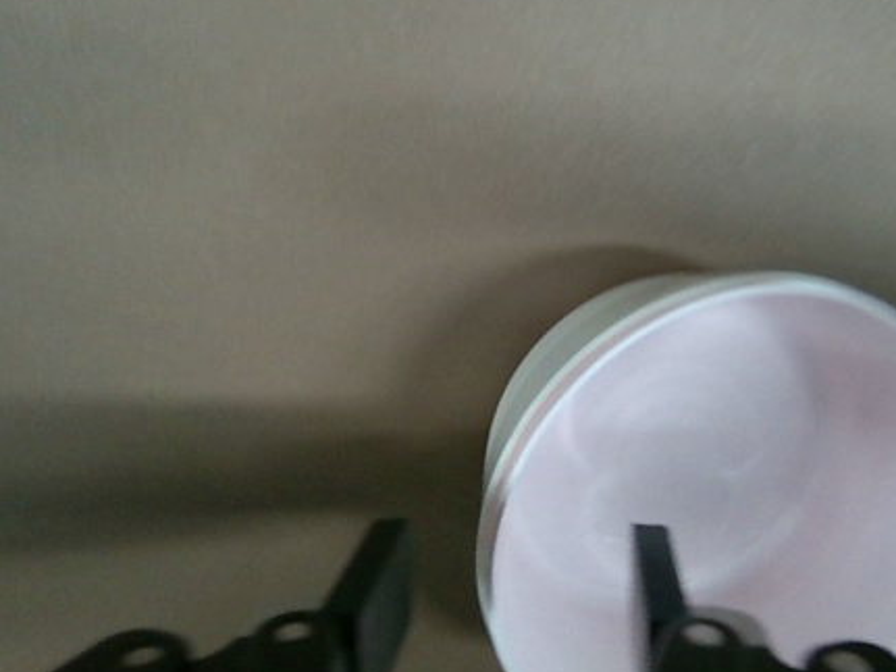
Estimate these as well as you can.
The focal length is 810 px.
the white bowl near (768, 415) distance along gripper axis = 2 in
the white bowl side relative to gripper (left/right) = Right
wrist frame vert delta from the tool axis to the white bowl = Up: 1 in
